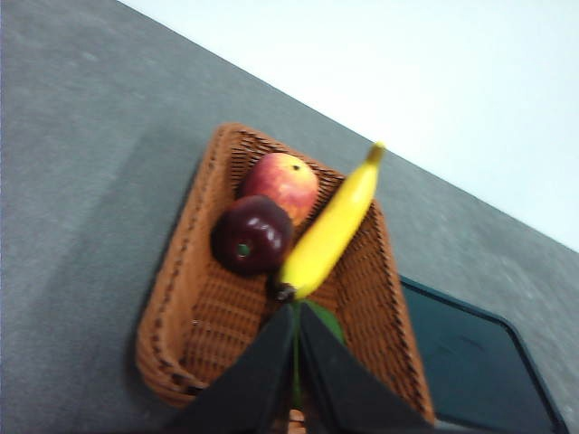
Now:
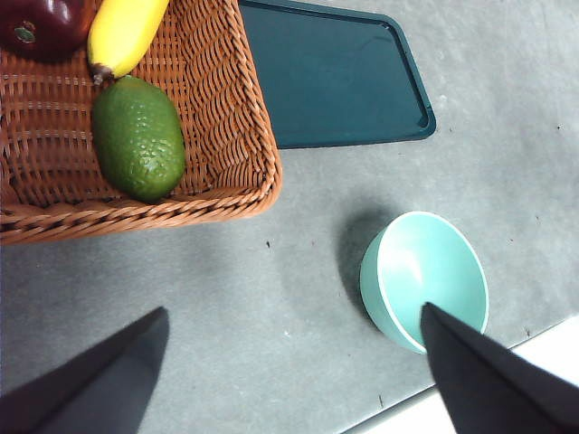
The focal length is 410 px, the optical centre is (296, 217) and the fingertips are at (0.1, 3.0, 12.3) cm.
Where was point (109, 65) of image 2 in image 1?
[295, 286]
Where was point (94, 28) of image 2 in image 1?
[290, 257]
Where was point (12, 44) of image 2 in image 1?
[225, 255]
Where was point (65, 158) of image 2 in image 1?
[230, 357]
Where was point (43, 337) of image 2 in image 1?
out of view
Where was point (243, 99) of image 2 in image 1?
[398, 344]
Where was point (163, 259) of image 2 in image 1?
out of view
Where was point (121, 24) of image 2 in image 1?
[310, 260]
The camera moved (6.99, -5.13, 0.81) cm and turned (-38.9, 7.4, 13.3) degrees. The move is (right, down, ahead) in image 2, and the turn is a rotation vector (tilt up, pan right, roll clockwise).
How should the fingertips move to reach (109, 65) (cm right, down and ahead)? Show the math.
Same point in image 1: (295, 286)
Lens distortion: small
Corrected for the turn = (295, 286) rotated by (38.9, -7.4, -13.3) degrees = (218, -6)
Parallax in x = 218 - 109 = 109 px
Pixels from centre = 218 - 296 = -78 px
Depth = (focal length * move right - pixels from centre * move ahead) / parallax = (410 * 6.99 - (-78) * 0.81) / 109 = (2865.9 - (-63.18)) / 109 = 2929.08 / 109 = 26.9 cm
Right of the camera = (x - centre x) * depth / focal length = (109 - 296) * 26.9 / 410 = -12.3 cm
Down from the camera = (y - centre y) * depth / focal length = (65 - 217) * 26.9 / 410 = -10.0 cm
Offset = (right, down, depth) - fingertips = (-12.3, -10.0, 26.9) - (0.1, 3.0, 12.3) = (-12.4, -13.0, 14.6) cm
Between the fingers? no
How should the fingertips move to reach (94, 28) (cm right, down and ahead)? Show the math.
Same point in image 1: (290, 257)
Lens distortion: small
Corrected for the turn = (290, 257) rotated by (38.9, -7.4, -13.3) degrees = (202, -43)
Parallax in x = 202 - 94 = 108 px
Pixels from centre = 202 - 296 = -94 px
Depth = (focal length * move right - pixels from centre * move ahead) / parallax = (410 * 6.99 - (-94) * 0.81) / 108 = (2865.9 - (-76.14)) / 108 = 2942.04 / 108 = 27.2 cm
Right of the camera ≈ -13.3 cm
Down from the camera ≈ -12.5 cm
Offset = (right, down, depth) - fingertips = (-13.3, -12.5, 27.2) - (0.1, 3.0, 12.3) = (-13.4, -15.5, 14.9) cm
Between the fingers? no
